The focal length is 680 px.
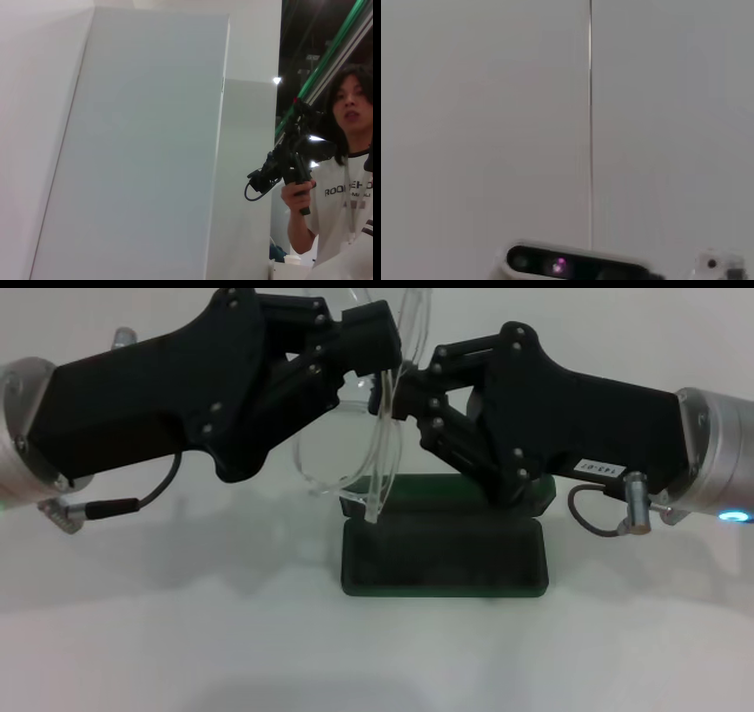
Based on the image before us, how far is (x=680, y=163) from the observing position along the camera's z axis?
776 millimetres

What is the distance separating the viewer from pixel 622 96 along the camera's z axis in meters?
0.792

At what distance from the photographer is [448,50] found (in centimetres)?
79.3

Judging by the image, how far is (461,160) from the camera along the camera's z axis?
2.494ft

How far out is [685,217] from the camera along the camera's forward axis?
76.1 centimetres

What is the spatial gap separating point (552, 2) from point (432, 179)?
0.253 meters

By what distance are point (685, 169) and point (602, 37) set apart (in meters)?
0.182

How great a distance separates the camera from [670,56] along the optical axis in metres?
0.809

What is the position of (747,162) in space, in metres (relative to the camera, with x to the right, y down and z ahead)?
(0.202, 0.026, 0.781)

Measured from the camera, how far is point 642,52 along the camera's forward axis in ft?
2.649

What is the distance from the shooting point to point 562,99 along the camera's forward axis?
787 mm

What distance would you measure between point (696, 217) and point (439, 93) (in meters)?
0.320

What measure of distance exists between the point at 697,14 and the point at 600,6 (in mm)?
115

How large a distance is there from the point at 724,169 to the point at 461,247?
305mm

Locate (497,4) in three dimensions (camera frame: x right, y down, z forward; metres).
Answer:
(-0.083, -0.159, 0.811)

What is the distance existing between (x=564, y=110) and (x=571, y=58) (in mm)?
64

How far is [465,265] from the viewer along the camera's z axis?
2.391 ft

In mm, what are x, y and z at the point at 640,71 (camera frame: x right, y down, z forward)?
(84, -79, 801)
